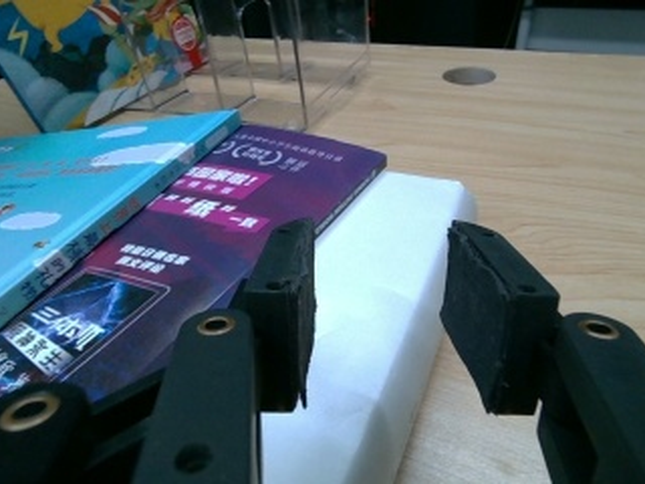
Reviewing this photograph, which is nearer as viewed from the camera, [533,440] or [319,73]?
[533,440]

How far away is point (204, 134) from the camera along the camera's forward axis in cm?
23.9

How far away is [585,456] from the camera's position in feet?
0.204

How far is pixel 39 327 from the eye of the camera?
152 mm

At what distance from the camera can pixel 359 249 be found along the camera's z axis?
17.6cm

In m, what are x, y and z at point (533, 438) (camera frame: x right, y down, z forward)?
(0.073, 0.068, 0.147)

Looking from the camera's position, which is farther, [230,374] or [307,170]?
[307,170]

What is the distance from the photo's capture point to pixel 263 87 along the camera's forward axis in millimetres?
435

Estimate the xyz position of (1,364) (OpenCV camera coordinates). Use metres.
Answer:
(-0.101, 0.038, 0.142)

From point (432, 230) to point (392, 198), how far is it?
2.9 cm

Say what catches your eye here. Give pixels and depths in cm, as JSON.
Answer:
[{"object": "white book", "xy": [373, 303], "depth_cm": 15.4}]

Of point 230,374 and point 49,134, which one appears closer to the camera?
point 230,374

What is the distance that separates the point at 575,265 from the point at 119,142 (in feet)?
0.863

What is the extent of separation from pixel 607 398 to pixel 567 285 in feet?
0.545

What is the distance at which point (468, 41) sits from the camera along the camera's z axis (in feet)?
4.974

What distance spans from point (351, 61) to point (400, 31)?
169.2cm

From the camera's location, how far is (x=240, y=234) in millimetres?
179

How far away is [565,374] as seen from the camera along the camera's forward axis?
0.209 feet
